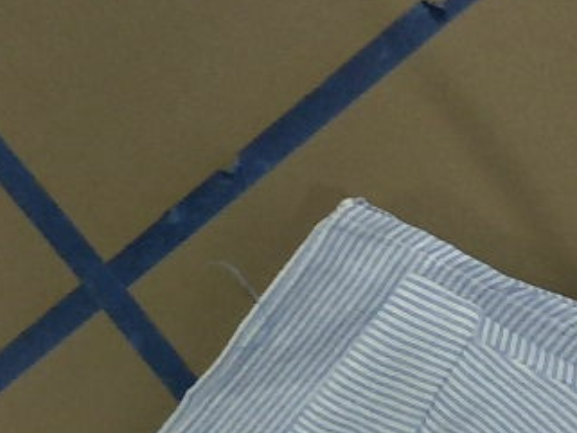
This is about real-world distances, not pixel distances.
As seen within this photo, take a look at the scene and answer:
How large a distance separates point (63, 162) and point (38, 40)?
0.036 m

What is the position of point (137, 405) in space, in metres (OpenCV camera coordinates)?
(-0.046, 0.058, 0.251)

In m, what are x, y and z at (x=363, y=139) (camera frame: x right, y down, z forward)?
(0.021, -0.022, 0.235)

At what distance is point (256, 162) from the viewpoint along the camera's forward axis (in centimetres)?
24.0

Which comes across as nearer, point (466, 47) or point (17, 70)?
point (466, 47)

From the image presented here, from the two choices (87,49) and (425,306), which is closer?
(425,306)

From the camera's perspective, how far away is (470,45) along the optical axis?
22.8cm

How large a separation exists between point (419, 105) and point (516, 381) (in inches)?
3.16

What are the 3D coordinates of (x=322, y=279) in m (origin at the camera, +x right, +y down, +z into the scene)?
(0.009, 0.017, 0.228)

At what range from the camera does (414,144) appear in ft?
0.761

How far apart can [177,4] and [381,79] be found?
0.204 feet

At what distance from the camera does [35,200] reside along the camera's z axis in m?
0.252

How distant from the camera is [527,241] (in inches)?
8.98

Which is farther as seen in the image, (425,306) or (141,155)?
(141,155)

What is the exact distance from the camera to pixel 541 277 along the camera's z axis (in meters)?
0.228

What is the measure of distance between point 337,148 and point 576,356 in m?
0.087

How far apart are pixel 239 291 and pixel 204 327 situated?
0.016 meters

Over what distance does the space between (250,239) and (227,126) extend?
1.31 inches

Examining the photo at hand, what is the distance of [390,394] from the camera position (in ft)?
0.741

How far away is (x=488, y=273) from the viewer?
0.223 meters

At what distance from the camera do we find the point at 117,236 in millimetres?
249
